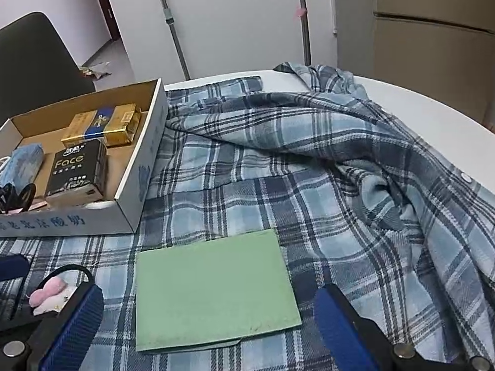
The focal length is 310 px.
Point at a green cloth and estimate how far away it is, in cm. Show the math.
Location: (213, 291)
Opposite edges: (135, 307), (290, 279)
Size in the image = sqrt((290 - 135)**2 + (307 - 279)**2) = 158 px
Actual size ~ 9.7 cm
Depth = focal length * actual size / size in the image = 310 * 9.7 / 158 = 19.0 cm
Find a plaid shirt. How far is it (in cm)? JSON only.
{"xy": [380, 195], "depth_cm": 18.1}
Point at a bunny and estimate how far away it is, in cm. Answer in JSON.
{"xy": [48, 294], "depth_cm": 17.6}
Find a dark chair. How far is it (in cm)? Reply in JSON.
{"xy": [26, 64], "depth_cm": 86.3}
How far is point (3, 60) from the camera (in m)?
0.802
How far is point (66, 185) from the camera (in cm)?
22.7
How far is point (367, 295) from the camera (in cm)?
14.5
